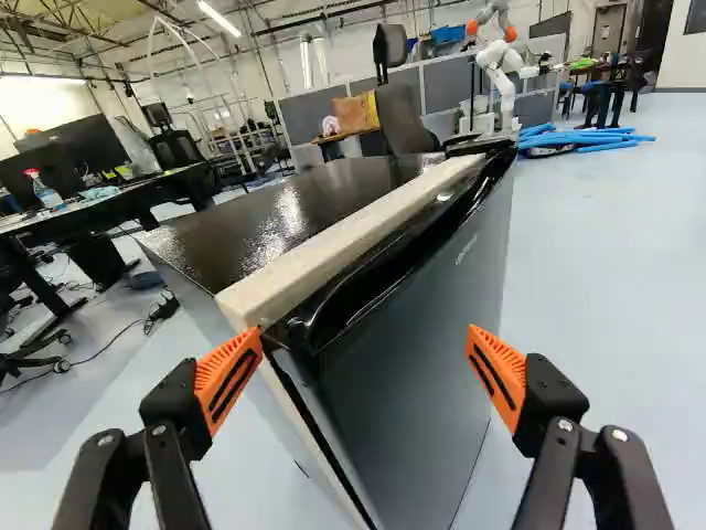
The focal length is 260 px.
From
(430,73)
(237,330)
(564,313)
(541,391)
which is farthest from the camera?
(430,73)

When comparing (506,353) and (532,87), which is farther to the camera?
(532,87)

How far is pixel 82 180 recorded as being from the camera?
150.9 centimetres

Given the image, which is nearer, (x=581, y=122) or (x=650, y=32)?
(x=581, y=122)

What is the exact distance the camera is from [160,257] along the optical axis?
30.5 centimetres

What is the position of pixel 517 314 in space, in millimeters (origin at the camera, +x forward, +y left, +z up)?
(1201, -706, -177)

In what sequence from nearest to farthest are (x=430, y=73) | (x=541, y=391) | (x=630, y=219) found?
1. (x=541, y=391)
2. (x=630, y=219)
3. (x=430, y=73)

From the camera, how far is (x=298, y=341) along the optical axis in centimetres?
16.7

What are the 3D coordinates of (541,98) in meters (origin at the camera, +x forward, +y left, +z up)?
(3.313, -2.272, 2.259)

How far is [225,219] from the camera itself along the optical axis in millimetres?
375

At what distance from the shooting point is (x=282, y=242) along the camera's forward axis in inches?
10.47

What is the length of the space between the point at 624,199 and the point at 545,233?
2.633 feet

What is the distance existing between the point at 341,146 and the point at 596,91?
10.663ft

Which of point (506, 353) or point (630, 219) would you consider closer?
point (506, 353)

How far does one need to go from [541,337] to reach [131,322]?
8.112ft

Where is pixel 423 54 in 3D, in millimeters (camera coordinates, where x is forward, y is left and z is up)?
(3103, -710, 2632)

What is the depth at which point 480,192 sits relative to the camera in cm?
34.2

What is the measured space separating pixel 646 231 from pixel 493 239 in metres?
1.868

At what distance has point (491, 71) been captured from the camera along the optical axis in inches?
99.54

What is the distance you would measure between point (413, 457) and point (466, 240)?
11.66 inches

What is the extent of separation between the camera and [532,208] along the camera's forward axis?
208.3 cm

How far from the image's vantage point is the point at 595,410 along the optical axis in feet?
2.645

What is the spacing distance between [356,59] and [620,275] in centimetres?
811.6
